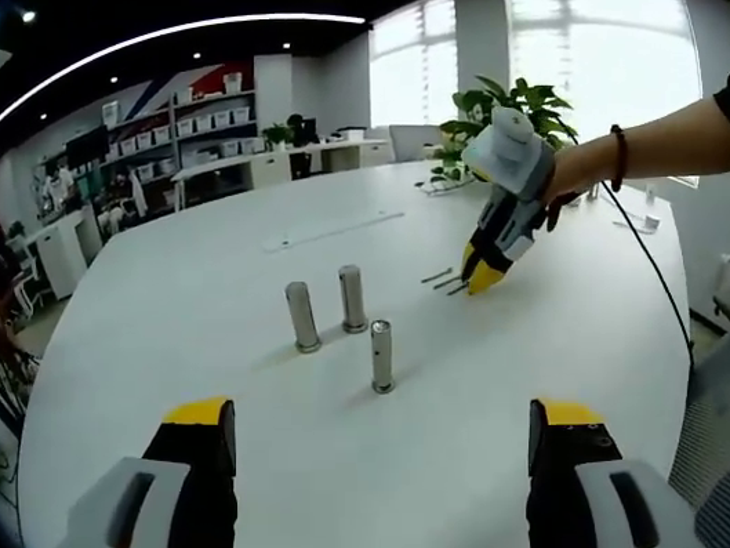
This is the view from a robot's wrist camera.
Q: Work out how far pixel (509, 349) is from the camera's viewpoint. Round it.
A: Its depth is about 24 cm.
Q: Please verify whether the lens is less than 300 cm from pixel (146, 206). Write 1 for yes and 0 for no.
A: 0
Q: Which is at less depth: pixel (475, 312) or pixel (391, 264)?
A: That's pixel (475, 312).
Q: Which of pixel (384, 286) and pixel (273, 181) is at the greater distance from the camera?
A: My answer is pixel (273, 181).
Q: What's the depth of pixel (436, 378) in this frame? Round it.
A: That's 23 cm.
